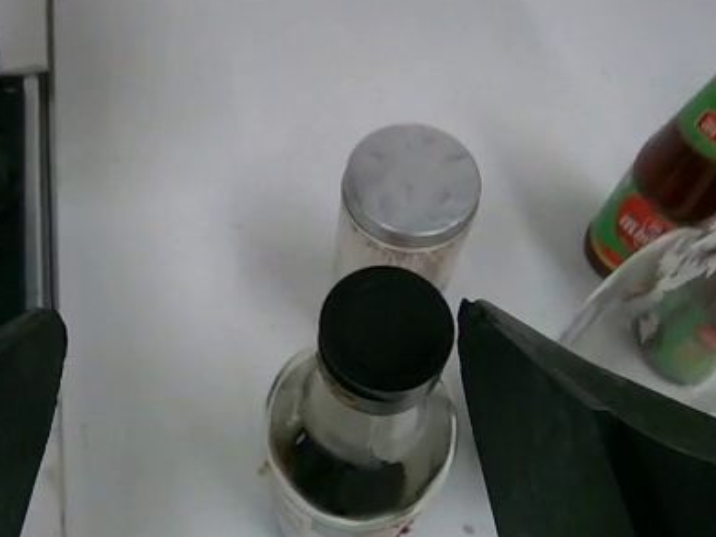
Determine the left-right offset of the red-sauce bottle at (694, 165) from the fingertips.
Right by 0.202 m
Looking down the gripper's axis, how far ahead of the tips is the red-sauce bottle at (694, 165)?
0.161 m
